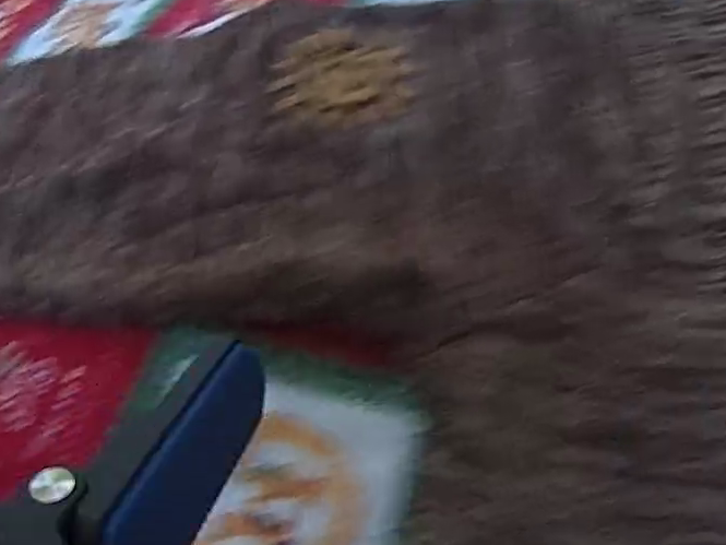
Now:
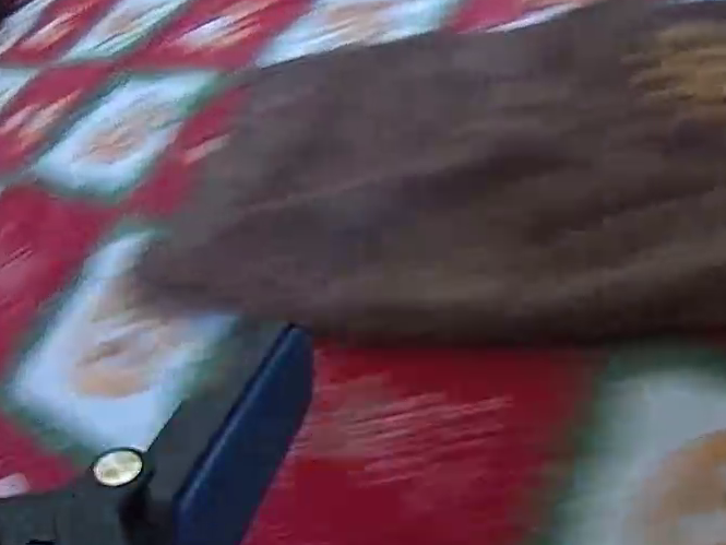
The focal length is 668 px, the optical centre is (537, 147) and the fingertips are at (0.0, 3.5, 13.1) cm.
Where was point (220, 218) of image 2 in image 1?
out of view
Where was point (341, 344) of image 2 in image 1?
out of view
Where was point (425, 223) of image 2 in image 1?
[68, 217]
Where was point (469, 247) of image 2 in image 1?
[89, 240]
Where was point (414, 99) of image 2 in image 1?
[98, 102]
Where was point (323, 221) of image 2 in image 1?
[6, 213]
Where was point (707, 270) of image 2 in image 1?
[256, 270]
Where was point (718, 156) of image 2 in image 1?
[310, 163]
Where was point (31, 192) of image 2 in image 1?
out of view
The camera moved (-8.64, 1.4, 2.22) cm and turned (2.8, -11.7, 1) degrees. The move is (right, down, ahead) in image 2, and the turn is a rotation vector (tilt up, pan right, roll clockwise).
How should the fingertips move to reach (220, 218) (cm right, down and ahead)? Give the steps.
Same point in image 1: out of view, so can't triangulate
Estimated depth ~ 21.0 cm
Right of the camera ~ -10.8 cm
Down from the camera ~ 2.4 cm
Offset = (right, down, depth) - fingertips = (-10.8, 2.4, 21.0) - (0.0, 3.5, 13.1) = (-10.8, -1.1, 7.9) cm
Between the fingers? no
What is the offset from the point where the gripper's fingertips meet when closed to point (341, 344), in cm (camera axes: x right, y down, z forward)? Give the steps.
Same point in image 1: out of view, so can't triangulate
Estimated depth ~ 16.7 cm
Right of the camera ~ -5.2 cm
Down from the camera ~ 5.2 cm
Offset = (right, down, depth) - fingertips = (-5.2, 5.2, 16.7) - (0.0, 3.5, 13.1) = (-5.2, 1.7, 3.6) cm
Between the fingers? no
